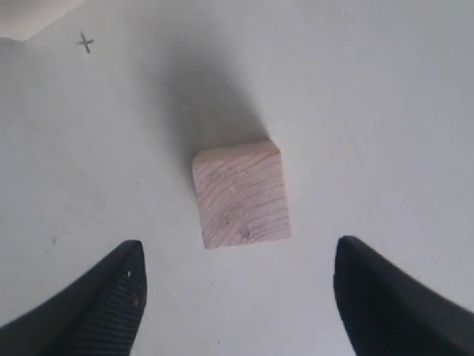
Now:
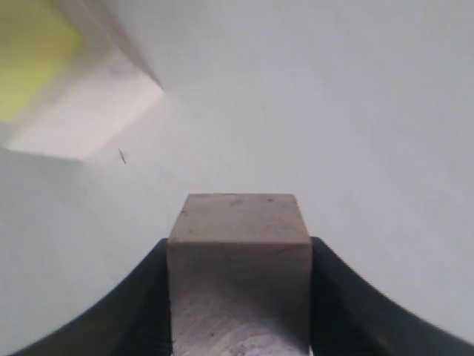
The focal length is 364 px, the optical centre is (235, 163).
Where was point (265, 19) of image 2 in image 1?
out of view
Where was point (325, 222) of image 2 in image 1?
[368, 162]
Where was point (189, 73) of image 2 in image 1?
out of view
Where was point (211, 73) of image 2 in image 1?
out of view
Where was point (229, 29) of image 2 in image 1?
out of view
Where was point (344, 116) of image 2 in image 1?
[424, 18]
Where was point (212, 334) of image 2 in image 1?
on the gripper
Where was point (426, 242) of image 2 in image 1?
out of view
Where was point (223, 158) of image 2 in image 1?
[243, 60]
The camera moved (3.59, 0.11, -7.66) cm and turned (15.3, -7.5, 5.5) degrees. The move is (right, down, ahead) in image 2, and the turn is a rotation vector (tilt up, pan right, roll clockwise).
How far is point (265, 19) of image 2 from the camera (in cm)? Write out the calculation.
In image 1: out of view, so can't triangulate
Estimated depth ≈ 26.9 cm
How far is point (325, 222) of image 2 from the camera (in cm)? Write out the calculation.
In image 1: (368, 162)
Lens distortion: small
Corrected for the turn = (368, 162) rotated by (-15.3, 7.5, -5.5) degrees = (435, 248)
Parallax in x = 435 − 325 = 110 px
Pixels from centre = 435 − 235 = 200 px
Depth = (focal length × move right − pixels from centre × move ahead) ÷ parallax = (364 × 3.59 − 200 × (-7.66)) ÷ 110 = (1306.76 − (-1532)) ÷ 110 = 2838.76 ÷ 110 = 25.8 cm
